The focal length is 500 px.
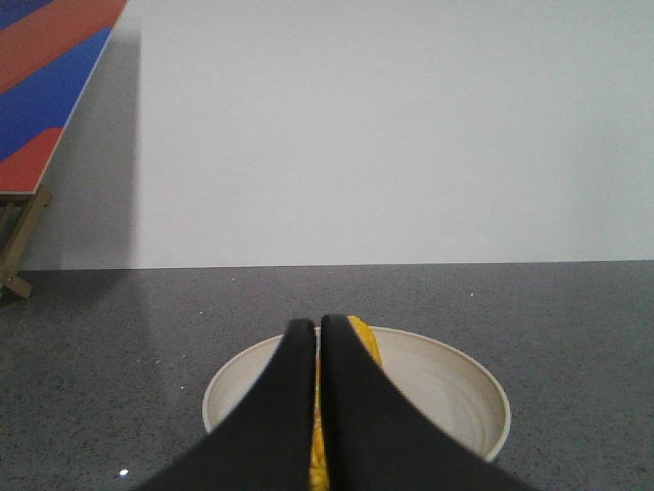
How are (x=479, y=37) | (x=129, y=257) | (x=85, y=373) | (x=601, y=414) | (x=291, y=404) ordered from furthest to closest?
(x=129, y=257), (x=479, y=37), (x=85, y=373), (x=601, y=414), (x=291, y=404)

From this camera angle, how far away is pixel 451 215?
0.681 m

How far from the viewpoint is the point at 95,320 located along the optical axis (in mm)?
514

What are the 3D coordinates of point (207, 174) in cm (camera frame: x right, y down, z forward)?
(-14.3, -7.2, 67.2)

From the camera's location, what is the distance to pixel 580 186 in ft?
2.199

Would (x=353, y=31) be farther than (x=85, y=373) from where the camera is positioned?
Yes

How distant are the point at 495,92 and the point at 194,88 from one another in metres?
0.382

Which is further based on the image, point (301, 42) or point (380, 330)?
point (301, 42)

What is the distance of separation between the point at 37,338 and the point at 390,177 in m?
0.443

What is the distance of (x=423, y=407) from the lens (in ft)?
1.145

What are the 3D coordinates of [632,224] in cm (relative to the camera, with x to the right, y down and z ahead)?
(42.5, -0.5, 68.2)

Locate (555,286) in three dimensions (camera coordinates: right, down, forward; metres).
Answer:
(0.277, 0.068, 0.587)

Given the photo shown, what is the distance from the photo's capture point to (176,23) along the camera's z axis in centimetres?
62.8

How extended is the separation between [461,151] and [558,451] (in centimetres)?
42.2

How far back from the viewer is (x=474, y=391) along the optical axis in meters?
0.352

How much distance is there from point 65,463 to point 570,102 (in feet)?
2.149

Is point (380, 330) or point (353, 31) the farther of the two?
point (353, 31)

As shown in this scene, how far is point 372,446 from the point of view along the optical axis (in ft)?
0.211

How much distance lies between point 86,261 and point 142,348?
0.300 m

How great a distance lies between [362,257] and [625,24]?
43.7cm

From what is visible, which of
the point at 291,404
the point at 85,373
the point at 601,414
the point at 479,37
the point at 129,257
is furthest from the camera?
the point at 129,257

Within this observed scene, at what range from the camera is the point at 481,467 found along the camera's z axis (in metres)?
0.059

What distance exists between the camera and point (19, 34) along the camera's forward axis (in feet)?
1.910
